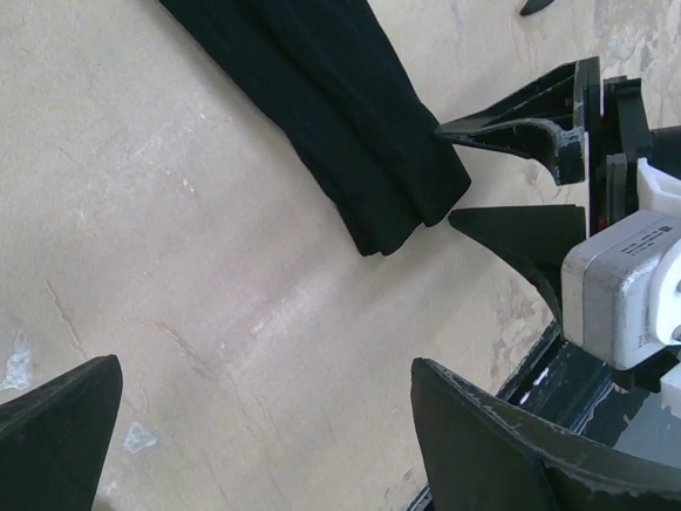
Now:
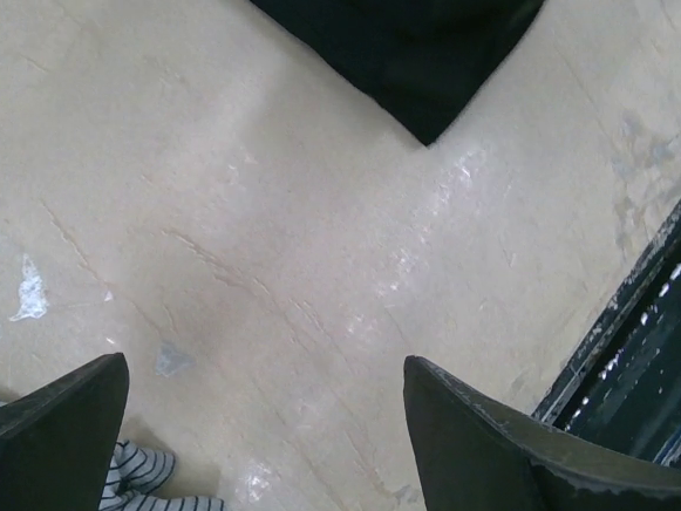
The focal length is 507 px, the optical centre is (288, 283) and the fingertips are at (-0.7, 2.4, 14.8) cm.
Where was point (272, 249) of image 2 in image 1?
[243, 349]
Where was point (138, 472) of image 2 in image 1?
out of view
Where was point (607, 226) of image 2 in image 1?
[486, 359]
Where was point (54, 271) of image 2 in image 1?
[46, 347]
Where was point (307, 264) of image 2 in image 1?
[269, 365]
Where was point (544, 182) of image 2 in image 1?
[450, 319]
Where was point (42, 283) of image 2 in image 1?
[32, 357]
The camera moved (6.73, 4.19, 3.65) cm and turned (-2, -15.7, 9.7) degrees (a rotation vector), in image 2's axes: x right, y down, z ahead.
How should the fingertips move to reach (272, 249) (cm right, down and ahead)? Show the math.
In image 1: (243, 349)
Lens distortion: small
Without the rotation = (243, 349) rotated by (2, 15.7, -9.7) degrees = (393, 327)
Parallax in x = 393 − 272 = 121 px
Pixels from centre = 393 − 288 = 105 px
Depth = (focal length × move right − pixels from centre × move ahead) ÷ parallax = (507 × 6.73 − 105 × 3.65) ÷ 121 = (3412.11 − 383.25) ÷ 121 = 3028.86 ÷ 121 = 25.0 cm
Right of the camera = (x − centre x) × depth ÷ focal length = (272 − 288) × 25.0 ÷ 507 = -0.8 cm
Down from the camera = (y − centre y) × depth ÷ focal length = (249 − 283) × 25.0 ÷ 507 = -1.7 cm
From the fingertips = (right, down, depth) − fingertips = (-0.8, -1.7, 25.0) − (-0.7, 2.4, 14.8) = (-0.1, -4.1, 10.2) cm
If I closed now, would that point be between the fingertips? no
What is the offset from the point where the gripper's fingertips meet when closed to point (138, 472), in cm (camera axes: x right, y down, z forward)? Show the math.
In image 1: out of view, so can't triangulate
Depth by eye ≈ 23.1 cm
Right of the camera = (x − centre x) × depth ÷ focal length = (138 − 288) × 23.1 ÷ 507 = -6.8 cm
Down from the camera = (y − centre y) × depth ÷ focal length = (472 − 283) × 23.1 ÷ 507 = 8.6 cm
From the fingertips = (right, down, depth) − fingertips = (-6.8, 8.6, 23.1) − (-0.7, 2.4, 14.8) = (-6.1, 6.2, 8.3) cm
If I closed now, would that point be between the fingertips? no
